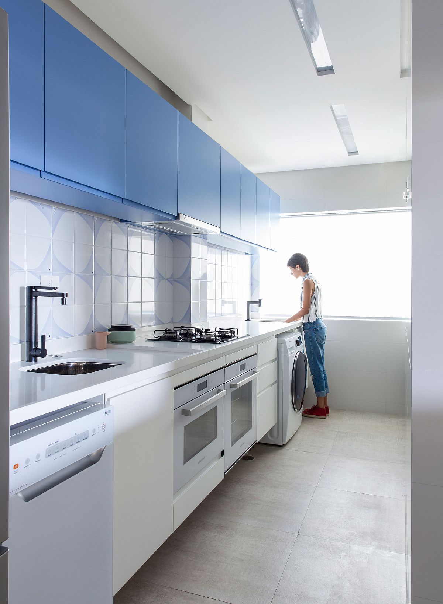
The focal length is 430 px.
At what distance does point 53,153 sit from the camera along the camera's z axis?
1476 millimetres

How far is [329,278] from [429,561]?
3.62m

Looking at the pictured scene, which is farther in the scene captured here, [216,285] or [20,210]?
[216,285]

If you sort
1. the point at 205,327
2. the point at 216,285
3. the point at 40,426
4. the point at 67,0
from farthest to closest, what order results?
the point at 216,285, the point at 205,327, the point at 67,0, the point at 40,426

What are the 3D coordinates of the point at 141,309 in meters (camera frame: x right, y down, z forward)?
(-0.50, 0.05, 2.70)

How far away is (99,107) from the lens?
1.73 m

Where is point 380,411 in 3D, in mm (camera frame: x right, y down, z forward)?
(1618, 1123, 4398)

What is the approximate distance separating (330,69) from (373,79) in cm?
31

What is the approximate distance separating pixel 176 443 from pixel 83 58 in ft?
5.19

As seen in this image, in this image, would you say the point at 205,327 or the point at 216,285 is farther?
the point at 216,285

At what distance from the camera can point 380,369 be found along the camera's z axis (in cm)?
439

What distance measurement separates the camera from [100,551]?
52.6 inches

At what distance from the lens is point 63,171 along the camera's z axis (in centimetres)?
153

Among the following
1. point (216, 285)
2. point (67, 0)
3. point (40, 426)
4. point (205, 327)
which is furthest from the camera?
point (216, 285)

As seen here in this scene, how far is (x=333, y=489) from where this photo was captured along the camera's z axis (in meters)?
2.61

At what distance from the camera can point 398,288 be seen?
4.45 meters

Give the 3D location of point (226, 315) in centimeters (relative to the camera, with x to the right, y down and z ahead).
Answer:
(5, 13, 415)

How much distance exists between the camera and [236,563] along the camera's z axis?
1878 millimetres

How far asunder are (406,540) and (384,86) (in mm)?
2611

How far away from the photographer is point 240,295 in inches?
179

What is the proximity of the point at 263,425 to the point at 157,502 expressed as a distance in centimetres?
144

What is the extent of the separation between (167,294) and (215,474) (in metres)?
1.28

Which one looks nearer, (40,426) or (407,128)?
(40,426)
